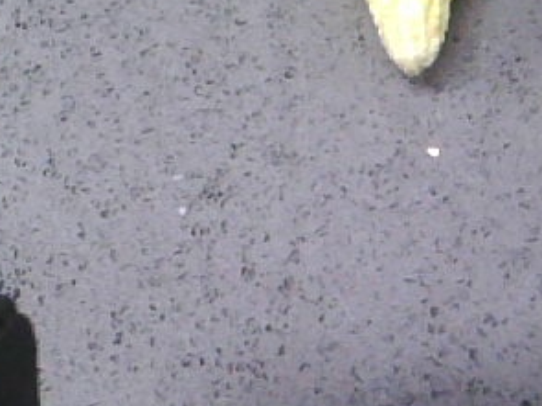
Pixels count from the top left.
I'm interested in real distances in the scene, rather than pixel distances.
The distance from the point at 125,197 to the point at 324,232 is 5.9 centimeters.
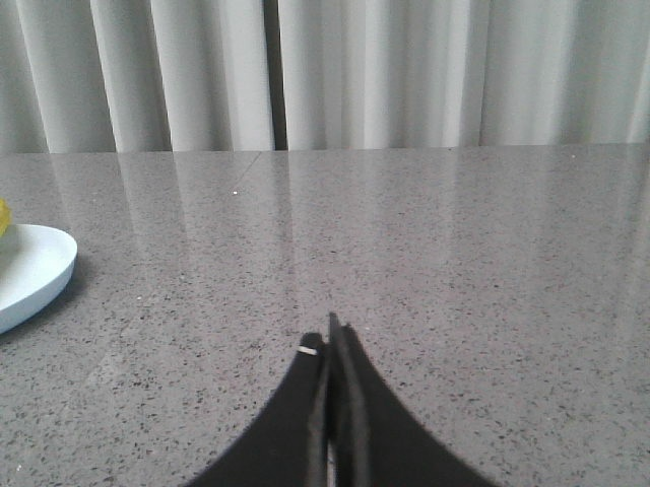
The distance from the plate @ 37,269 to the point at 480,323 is 32.3 centimeters.
